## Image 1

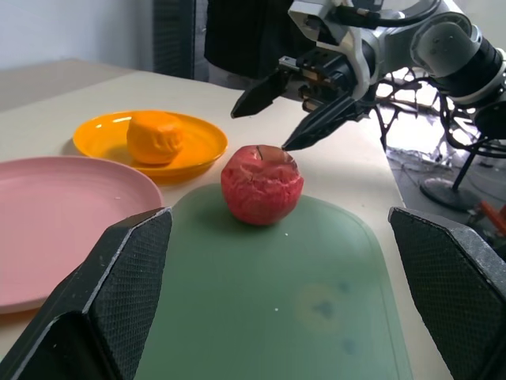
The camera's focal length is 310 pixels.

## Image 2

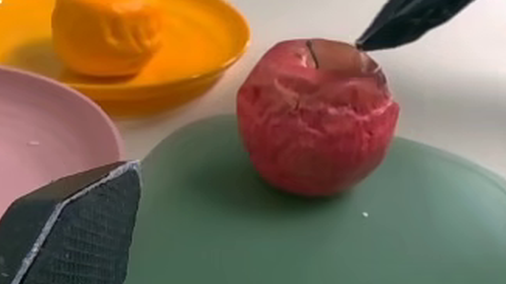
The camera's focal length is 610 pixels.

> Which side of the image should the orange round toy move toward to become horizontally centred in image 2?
Right.
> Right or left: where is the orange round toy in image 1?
Left.
